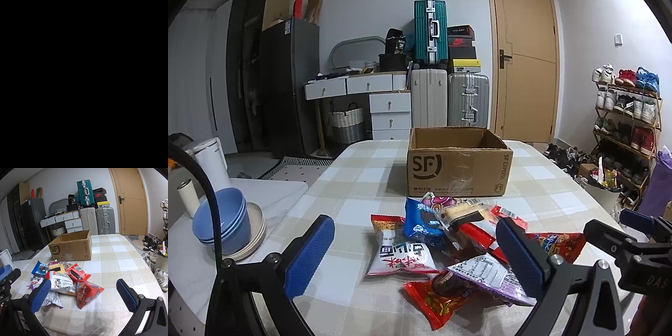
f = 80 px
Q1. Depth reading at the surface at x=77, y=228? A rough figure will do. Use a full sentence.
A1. Relative to the camera, the surface at x=77, y=228 sits at a depth of 1.7 m.

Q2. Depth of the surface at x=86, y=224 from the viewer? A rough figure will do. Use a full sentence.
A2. The camera depth at the surface at x=86, y=224 is 1.6 m.

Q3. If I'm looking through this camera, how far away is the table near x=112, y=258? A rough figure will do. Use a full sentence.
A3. The table near x=112, y=258 is at a depth of 0.4 m.

